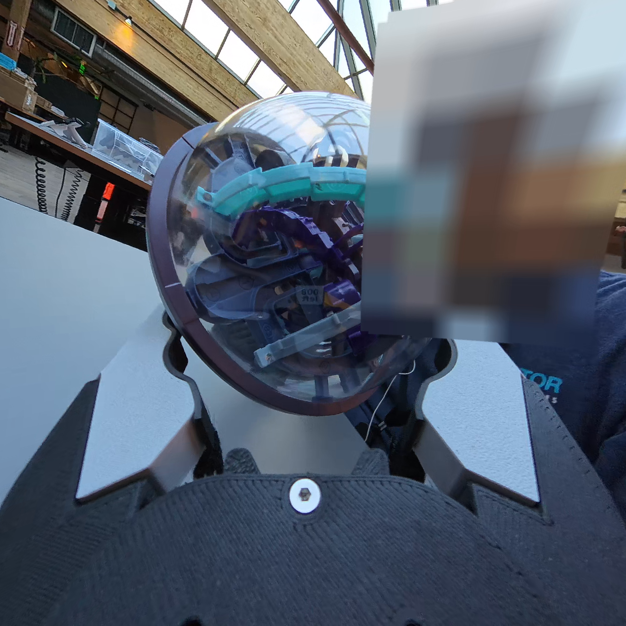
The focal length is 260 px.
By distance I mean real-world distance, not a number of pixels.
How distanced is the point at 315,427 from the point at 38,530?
31.6 centimetres

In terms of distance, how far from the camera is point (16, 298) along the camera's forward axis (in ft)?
0.909

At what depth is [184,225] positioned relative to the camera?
4.02 inches

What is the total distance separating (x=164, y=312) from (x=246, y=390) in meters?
0.051

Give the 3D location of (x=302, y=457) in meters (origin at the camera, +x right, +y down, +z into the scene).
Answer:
(-0.011, 0.155, 0.280)

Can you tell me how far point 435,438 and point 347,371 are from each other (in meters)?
0.053

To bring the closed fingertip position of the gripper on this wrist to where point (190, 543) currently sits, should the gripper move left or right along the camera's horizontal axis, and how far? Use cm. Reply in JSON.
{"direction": "left", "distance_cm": 2.0}

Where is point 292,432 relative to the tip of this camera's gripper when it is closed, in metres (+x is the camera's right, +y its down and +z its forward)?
(-0.024, 0.155, 0.157)

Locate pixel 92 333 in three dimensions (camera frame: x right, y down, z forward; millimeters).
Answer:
(-242, 23, 288)

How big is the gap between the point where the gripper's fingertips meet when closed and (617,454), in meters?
0.282

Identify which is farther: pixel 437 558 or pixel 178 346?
pixel 178 346

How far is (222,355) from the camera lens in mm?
97

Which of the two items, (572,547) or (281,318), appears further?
(281,318)

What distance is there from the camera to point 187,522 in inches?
1.84

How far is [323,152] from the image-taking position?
110mm

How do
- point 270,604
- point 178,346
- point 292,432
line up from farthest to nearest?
point 292,432, point 178,346, point 270,604

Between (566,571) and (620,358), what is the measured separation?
0.996 ft

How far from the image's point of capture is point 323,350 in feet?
0.358

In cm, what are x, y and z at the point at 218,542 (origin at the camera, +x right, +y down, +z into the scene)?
(-1.6, 3.9, 4.4)

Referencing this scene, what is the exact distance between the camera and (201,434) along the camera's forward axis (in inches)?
2.82

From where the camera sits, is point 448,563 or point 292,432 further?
point 292,432

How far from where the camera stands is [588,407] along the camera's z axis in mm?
239

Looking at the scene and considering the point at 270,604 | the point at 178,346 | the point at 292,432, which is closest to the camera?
the point at 270,604

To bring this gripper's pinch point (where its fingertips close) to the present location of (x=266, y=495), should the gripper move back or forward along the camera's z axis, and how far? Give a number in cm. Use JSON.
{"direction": "back", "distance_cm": 10.3}

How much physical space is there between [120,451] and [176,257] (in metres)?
0.066

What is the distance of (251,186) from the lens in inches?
4.01

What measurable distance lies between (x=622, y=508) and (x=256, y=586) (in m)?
0.320
